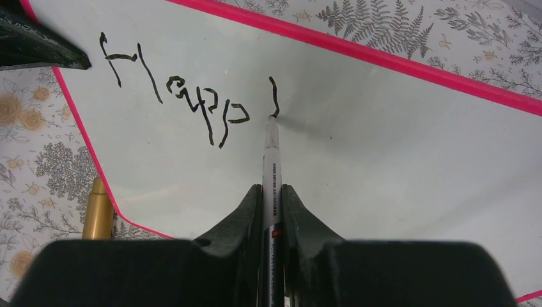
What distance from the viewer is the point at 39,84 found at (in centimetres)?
38.7

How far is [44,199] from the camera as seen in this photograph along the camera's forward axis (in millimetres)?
383

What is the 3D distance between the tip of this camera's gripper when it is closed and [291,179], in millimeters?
65

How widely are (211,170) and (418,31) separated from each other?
1.115 feet

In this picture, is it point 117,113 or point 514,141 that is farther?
point 117,113

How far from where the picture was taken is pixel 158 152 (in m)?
0.235

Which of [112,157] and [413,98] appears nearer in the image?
[413,98]

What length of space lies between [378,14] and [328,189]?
29.3 cm

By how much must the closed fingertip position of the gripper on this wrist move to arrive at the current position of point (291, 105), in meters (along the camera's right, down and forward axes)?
(0.012, -0.049, 0.016)

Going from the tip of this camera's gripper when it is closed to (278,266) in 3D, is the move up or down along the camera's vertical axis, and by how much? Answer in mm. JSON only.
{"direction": "down", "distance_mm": 20}

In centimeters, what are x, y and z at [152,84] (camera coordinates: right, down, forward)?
(-8.1, -4.8, 18.4)

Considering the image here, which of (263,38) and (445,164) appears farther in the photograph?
(445,164)

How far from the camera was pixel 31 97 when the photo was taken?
38.7 centimetres

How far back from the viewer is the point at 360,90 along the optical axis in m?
0.147

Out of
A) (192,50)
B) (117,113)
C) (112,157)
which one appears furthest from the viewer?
(112,157)

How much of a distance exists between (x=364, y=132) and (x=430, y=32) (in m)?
0.303

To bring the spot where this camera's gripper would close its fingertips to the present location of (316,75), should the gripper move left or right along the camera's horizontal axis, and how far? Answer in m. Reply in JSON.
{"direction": "right", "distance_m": 0.024}

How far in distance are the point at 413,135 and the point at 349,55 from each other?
0.198ft

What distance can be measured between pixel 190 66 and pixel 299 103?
0.070m

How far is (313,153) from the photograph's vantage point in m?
0.189

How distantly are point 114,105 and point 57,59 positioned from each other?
0.143 ft

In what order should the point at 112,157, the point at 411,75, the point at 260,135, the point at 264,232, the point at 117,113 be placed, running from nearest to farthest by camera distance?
the point at 264,232
the point at 411,75
the point at 260,135
the point at 117,113
the point at 112,157

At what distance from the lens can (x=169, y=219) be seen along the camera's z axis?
0.319 meters

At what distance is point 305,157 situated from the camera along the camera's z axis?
19.3 centimetres

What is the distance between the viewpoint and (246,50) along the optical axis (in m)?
0.149

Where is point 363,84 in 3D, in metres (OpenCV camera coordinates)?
(0.047, -0.038, 0.144)

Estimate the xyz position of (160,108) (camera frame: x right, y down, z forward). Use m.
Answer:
(-0.081, -0.035, 0.197)
